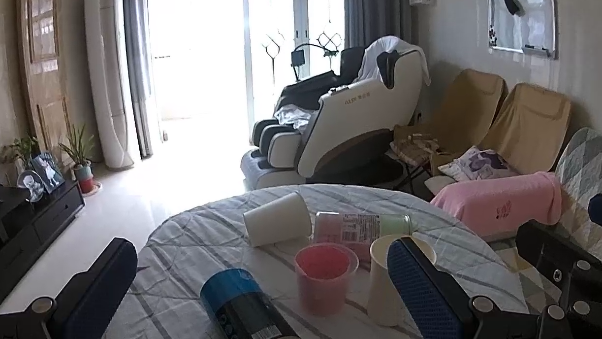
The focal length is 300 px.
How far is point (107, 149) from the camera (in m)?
2.516
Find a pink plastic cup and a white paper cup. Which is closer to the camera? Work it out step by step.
Pink plastic cup: pixel (325, 269), depth ~ 33.3 cm
White paper cup: pixel (284, 218), depth ~ 41.8 cm
Comparison: 33.3 < 41.8
Closer: pink plastic cup
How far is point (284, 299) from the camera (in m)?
0.333
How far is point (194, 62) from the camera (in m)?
3.117
